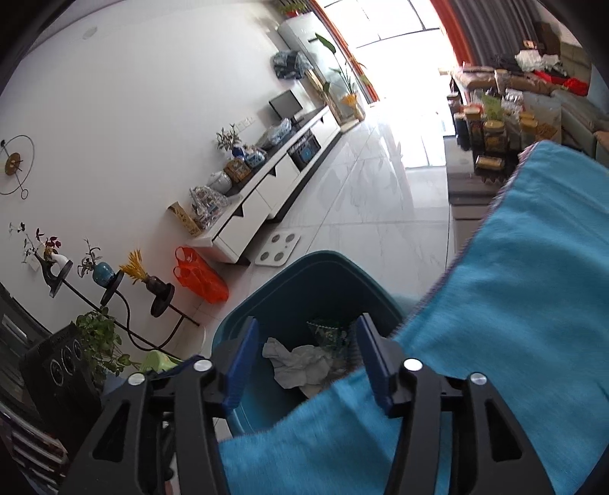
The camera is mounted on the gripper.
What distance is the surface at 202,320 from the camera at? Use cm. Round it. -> 143 centimetres.
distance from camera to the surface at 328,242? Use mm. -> 1303 millimetres.
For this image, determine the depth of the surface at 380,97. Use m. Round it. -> 2.63 metres.
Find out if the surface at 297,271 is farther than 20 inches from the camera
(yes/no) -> No.
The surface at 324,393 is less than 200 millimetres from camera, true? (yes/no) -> Yes.
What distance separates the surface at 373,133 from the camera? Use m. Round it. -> 2.05 metres.
